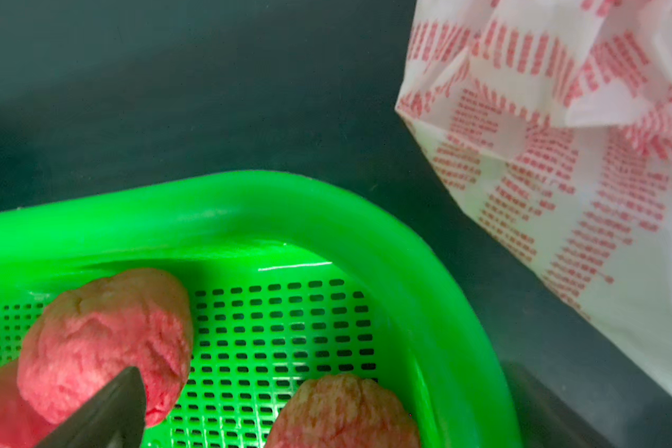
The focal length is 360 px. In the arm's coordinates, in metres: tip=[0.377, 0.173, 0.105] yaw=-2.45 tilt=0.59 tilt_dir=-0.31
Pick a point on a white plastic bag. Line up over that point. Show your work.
White plastic bag: pixel (607, 100)
Spot straight below the gripper: (362, 309)
Offset right in the image ≈ 0.073 m
Offset up in the image ≈ 0.072 m
Image right, in the arm's axes = (cos(yaw), sin(yaw)) = (cos(-2.45), sin(-2.45)) = (-0.770, -0.638)
Image up, in the arm's axes = (-sin(yaw), cos(yaw)) = (0.638, -0.770)
Move = offset right × image right + offset up × image up = 0.073 × (-0.770, -0.638) + 0.072 × (0.638, -0.770) = (-0.010, -0.102) m
New position = tip + move = (0.377, 0.173) + (-0.010, -0.102) = (0.367, 0.071) m
Distance to move = √((-0.010)² + (-0.102)²) = 0.102 m
Lined up to begin with (within 0.02 m)? 0.102 ≥ 0.02, so no
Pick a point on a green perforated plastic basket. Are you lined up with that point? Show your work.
Green perforated plastic basket: pixel (321, 290)
Spot straight below the gripper: (362, 309)
Offset right in the image ≈ -0.020 m
Offset up in the image ≈ 0.007 m
Image right, in the arm's axes = (cos(yaw), sin(yaw)) = (cos(-2.45), sin(-2.45)) = (-0.770, -0.638)
Image up, in the arm's axes = (-sin(yaw), cos(yaw)) = (0.638, -0.770)
Move = offset right × image right + offset up × image up = -0.020 × (-0.770, -0.638) + 0.007 × (0.638, -0.770) = (0.020, 0.007) m
New position = tip + move = (0.377, 0.173) + (0.020, 0.007) = (0.397, 0.180) m
Distance to move = √(0.020² + 0.007²) = 0.021 m
Lined up (within 0.02 m)? 0.021 ≥ 0.02, so no
